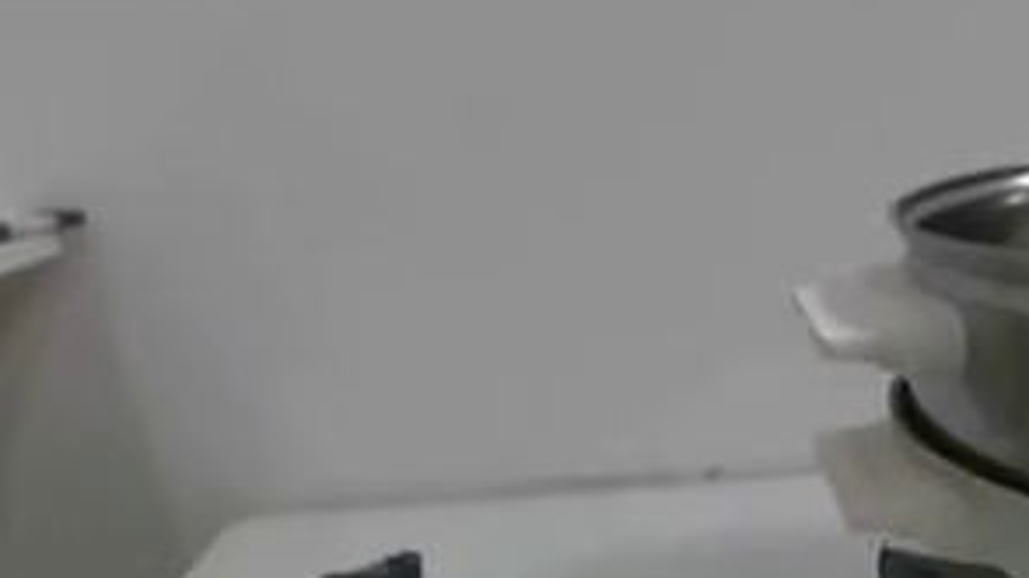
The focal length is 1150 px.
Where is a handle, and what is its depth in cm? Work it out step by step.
Pixel: (876, 320)
Endpoints: (806, 320), (960, 320)
Span in pixels = 960 − 806 = 154 px
Real span ≈ 5.1 cm
Depth = focal length × real span ÷ span in pixels = 1150 × 5.1 ÷ 154 = 38.1 cm
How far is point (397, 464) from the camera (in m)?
0.79
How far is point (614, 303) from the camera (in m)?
0.76
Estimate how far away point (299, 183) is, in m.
0.75
